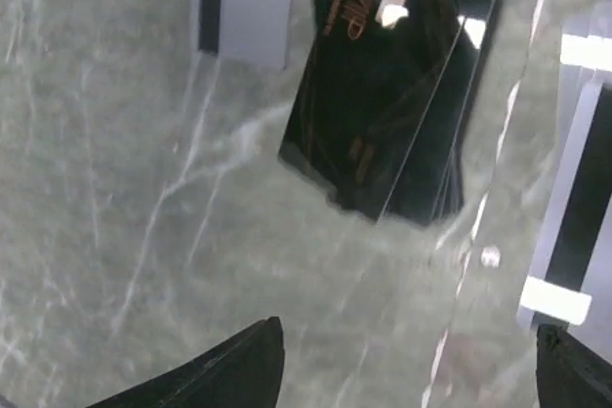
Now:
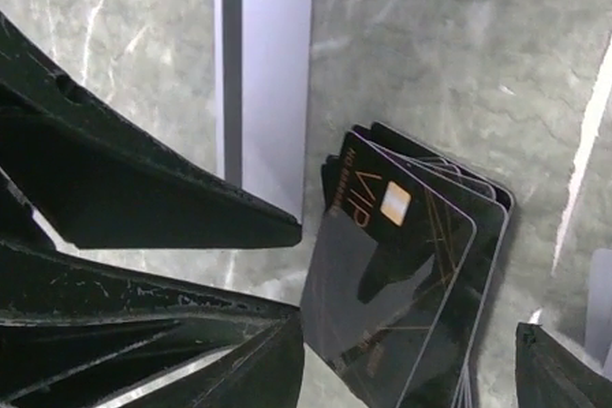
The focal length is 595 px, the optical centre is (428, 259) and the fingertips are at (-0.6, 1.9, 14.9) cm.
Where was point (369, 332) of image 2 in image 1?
[359, 138]
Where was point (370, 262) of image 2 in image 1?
[361, 73]
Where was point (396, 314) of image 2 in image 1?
[387, 113]
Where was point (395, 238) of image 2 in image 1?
[388, 42]
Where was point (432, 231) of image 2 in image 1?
[425, 28]
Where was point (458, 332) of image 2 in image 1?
[447, 116]
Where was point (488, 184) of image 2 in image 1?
out of view
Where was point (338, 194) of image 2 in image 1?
[331, 14]
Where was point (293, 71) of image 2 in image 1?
out of view
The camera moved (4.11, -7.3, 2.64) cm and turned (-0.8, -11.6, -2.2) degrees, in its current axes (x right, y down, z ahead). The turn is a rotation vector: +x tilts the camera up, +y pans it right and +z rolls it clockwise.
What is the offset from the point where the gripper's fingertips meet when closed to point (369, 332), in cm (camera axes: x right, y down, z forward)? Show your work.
In image 1: (359, 138)
Lens distortion: small
Corrected for the turn = (359, 138) rotated by (0.8, 11.6, 2.2) degrees = (485, 129)
Disparity in y = 129 − 332 = -203 px
Pixels from centre = 129 − 259 = -130 px
Depth = (focal length × move down − pixels from centre × move ahead) ÷ disparity = (595 × (-7.3) − (-130) × 2.64) ÷ (-203) = (-4343.5 − (-343.2)) ÷ (-203) = -4000.3 ÷ (-203) = 19.7 cm
Right of the camera = (x − centre x) × depth ÷ focal length = (369 − 428) × 19.7 ÷ 595 = -2.0 cm
Down from the camera = (y − centre y) × depth ÷ focal length = (332 − 259) × 19.7 ÷ 595 = 2.4 cm
From the fingertips = (right, down, depth) − fingertips = (-2.0, 2.4, 19.7) − (-0.6, 1.9, 14.9) = (-1.4, 0.5, 4.8) cm
Between the fingers? no
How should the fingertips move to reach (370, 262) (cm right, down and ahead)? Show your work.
In image 1: (361, 73)
Lens distortion: small
Corrected for the turn = (361, 73) rotated by (0.8, 11.6, 2.2) degrees = (489, 64)
Disparity in y = 64 − 262 = -198 px
Pixels from centre = 64 − 259 = -195 px
Depth = (focal length × move down − pixels from centre × move ahead) ÷ disparity = (595 × (-7.3) − (-195) × 2.64) ÷ (-198) = (-4343.5 − (-514.8)) ÷ (-198) = -3828.7 ÷ (-198) = 19.3 cm
Right of the camera = (x − centre x) × depth ÷ focal length = (370 − 428) × 19.3 ÷ 595 = -1.9 cm
Down from the camera = (y − centre y) × depth ÷ focal length = (262 − 259) × 19.3 ÷ 595 = 0.1 cm
From the fingertips = (right, down, depth) − fingertips = (-1.9, 0.1, 19.3) − (-0.6, 1.9, 14.9) = (-1.3, -1.8, 4.4) cm
Between the fingers? no
